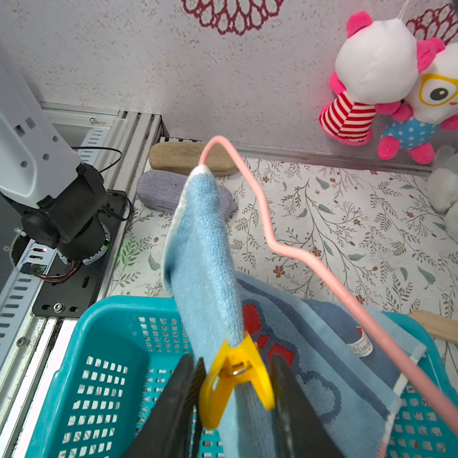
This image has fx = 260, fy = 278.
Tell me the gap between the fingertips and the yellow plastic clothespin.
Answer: 0.9 cm
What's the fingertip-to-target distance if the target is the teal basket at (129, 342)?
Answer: 23.4 cm
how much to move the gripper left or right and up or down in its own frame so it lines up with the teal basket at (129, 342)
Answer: 11.6 cm to the left, 15.0 cm down
